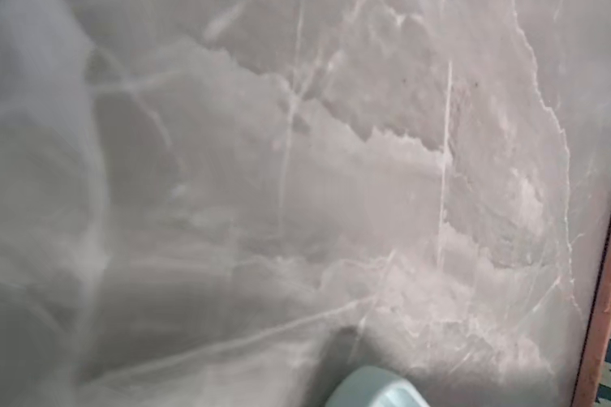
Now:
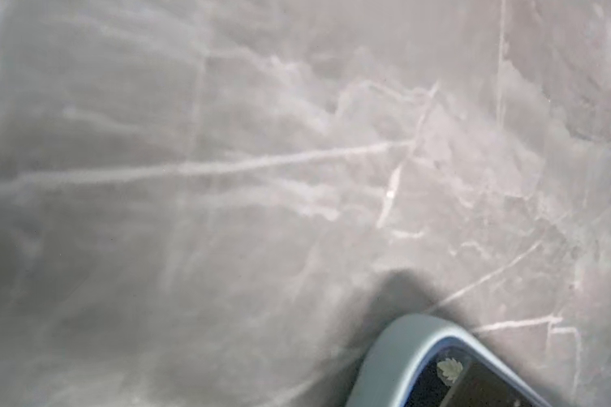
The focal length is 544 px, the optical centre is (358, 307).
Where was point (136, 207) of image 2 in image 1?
[178, 382]
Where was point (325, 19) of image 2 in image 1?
[315, 223]
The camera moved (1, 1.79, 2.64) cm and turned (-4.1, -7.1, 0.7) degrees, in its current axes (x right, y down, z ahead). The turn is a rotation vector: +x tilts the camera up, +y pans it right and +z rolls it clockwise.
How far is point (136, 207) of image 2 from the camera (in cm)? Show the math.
In image 1: (178, 382)
Lens distortion: small
With the camera's turn undone = (178, 382) rotated by (4.1, 7.1, -0.7) degrees = (252, 343)
Disparity in y = 343 - 207 = 136 px
Pixels from centre = 343 - 307 = 36 px
Depth = (focal length * move down - pixels from centre * move ahead) / disparity = (544 * 1.79 - 36 * 2.64) / 136 = (973.76 - 95.04) / 136 = 878.72 / 136 = 6.5 cm
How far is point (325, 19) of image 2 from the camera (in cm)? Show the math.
In image 1: (315, 223)
Lens distortion: small, but non-square pixels can throw off triangulation
Depth: about 8.5 cm
